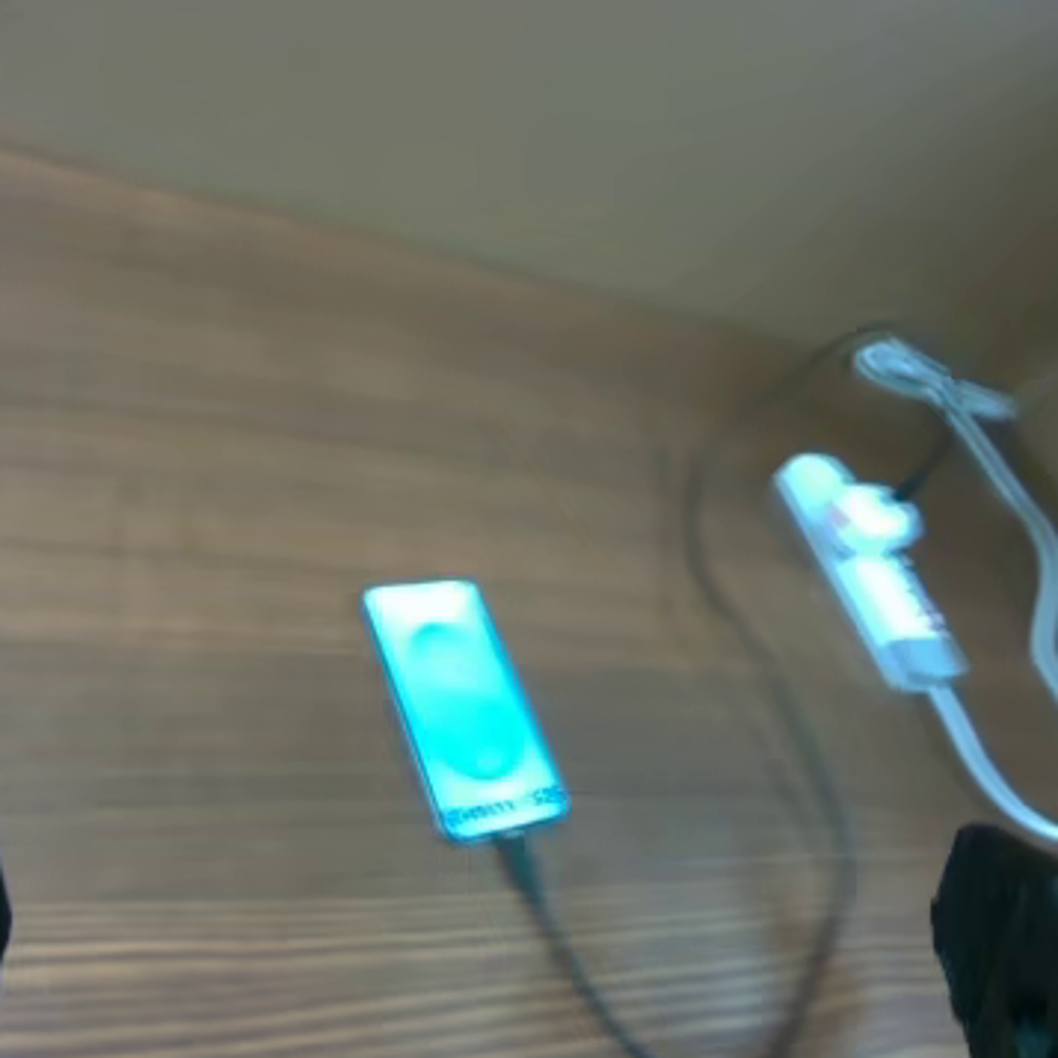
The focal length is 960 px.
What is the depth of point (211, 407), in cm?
56.4
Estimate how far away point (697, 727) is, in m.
0.566
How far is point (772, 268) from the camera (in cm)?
87.3
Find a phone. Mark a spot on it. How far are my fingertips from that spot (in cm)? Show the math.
Where the fingertips would meet: pixel (469, 875), depth ~ 9.5 cm
Phone: pixel (481, 754), depth ~ 48.4 cm
Forward = object depth - fingertip depth = 48.4 - 9.5 = 38.9 cm
Right of the fingertips ~ 0.2 cm
Down from the fingertips ~ 7.6 cm
Total distance = sqrt(forward**2 + right**2 + down**2) = sqrt(38.9**2 + 0.2**2 + 7.6**2) = 39.6 cm
